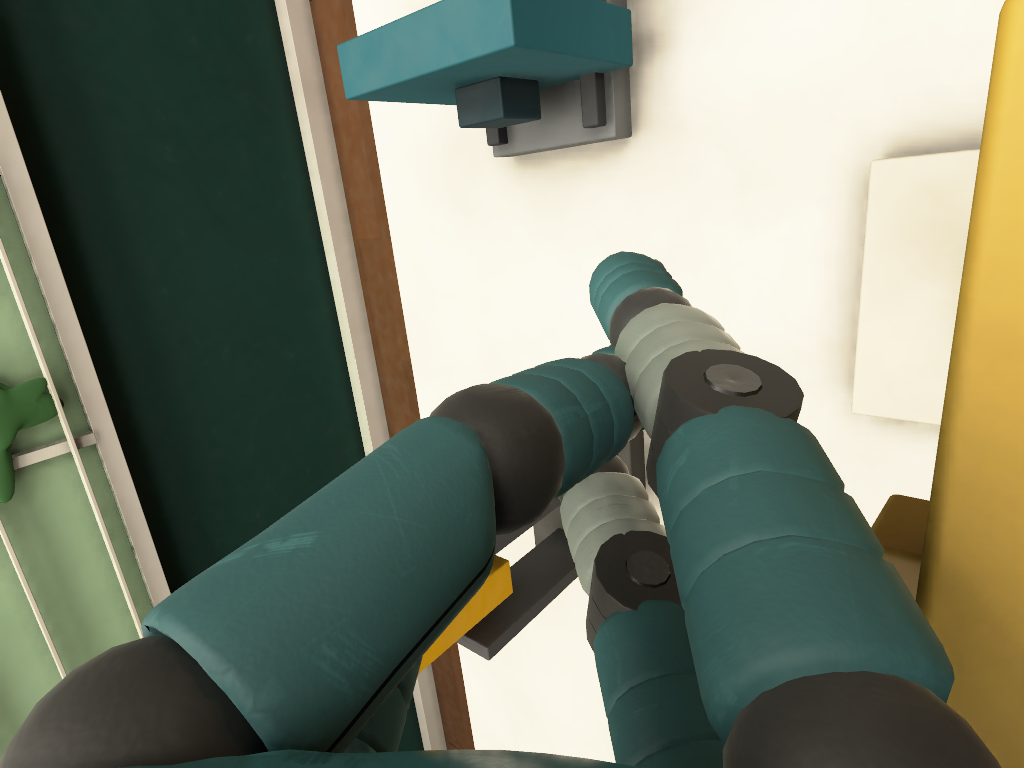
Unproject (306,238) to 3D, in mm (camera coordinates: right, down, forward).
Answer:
(-730, -517, 2082)

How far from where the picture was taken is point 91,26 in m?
1.547

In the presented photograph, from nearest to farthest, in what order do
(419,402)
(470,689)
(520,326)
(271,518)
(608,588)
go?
(608,588) < (520,326) < (419,402) < (470,689) < (271,518)

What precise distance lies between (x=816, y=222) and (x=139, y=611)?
1.988 m

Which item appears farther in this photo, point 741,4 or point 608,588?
point 741,4

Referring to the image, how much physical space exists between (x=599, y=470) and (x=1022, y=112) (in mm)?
83

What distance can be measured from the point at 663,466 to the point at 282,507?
89.74 inches

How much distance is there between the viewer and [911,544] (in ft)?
0.397

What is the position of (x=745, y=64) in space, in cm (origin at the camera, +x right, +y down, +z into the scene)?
(17.7, -24.2, 44.4)

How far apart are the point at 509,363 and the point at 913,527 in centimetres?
57.9

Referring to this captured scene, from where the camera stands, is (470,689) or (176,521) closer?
(470,689)

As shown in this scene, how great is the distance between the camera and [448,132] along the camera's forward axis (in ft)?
2.137

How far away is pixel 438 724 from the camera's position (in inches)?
110.98

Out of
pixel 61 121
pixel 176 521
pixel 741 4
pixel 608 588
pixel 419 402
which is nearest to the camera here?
pixel 608 588

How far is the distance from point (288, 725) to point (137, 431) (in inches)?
79.95

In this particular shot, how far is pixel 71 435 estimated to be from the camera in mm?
1481

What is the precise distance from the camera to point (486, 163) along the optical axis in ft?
2.067

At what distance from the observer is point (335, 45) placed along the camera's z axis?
6.197 feet

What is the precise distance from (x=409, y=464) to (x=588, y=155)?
0.544 metres

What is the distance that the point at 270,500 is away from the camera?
6.888 ft

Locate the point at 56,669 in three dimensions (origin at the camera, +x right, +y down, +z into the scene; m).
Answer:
(-1.219, 0.764, 1.570)

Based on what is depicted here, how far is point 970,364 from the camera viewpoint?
6.2 cm

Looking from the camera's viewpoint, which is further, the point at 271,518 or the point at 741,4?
the point at 271,518
